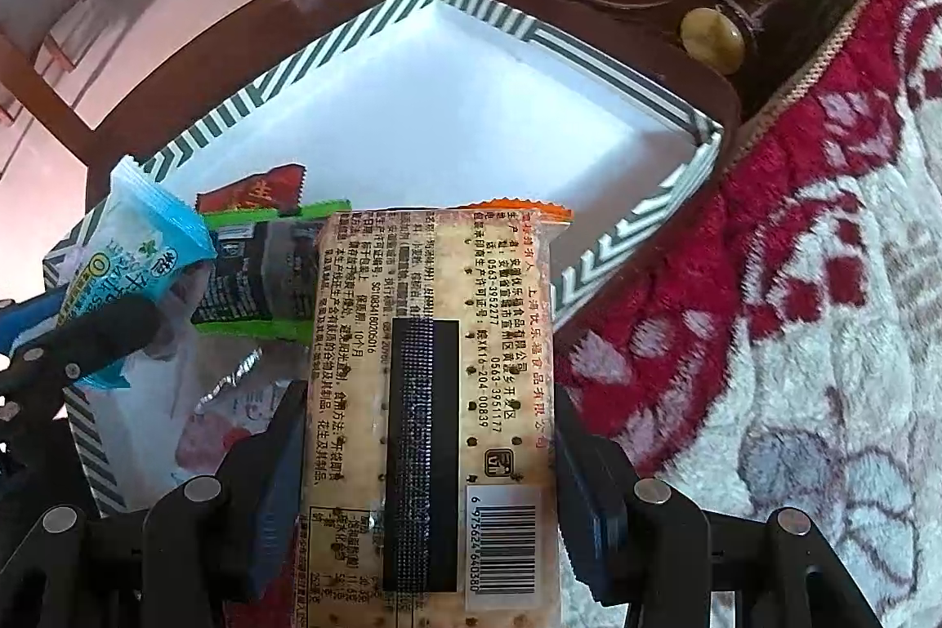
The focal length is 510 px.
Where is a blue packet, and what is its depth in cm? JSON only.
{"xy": [146, 238], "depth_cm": 15.1}
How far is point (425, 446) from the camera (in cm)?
9.9
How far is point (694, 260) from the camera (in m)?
0.227
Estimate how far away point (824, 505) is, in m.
0.148
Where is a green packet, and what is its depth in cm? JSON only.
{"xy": [260, 292], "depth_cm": 17.2}
